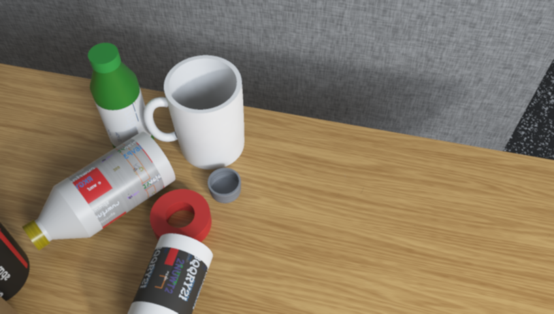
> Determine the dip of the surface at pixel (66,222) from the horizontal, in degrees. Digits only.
55
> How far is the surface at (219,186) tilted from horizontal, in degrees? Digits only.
0
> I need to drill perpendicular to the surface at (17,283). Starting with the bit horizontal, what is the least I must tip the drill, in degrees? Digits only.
1
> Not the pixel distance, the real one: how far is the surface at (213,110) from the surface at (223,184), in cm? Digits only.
10.7
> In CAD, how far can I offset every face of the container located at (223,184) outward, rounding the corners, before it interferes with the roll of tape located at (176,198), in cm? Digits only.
1.1
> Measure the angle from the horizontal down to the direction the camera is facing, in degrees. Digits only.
55
